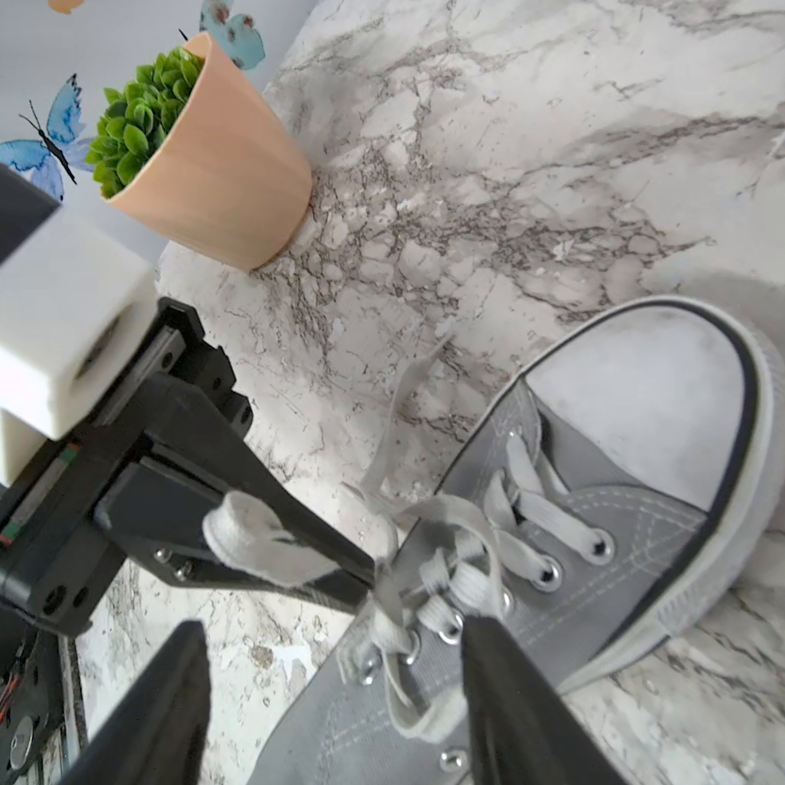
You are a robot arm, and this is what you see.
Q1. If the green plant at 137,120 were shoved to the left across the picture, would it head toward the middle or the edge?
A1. the edge

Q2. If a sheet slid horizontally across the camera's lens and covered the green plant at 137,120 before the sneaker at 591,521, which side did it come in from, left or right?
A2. left

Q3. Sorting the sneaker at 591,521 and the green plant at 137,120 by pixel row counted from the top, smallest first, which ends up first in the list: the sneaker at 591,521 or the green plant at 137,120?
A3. the green plant

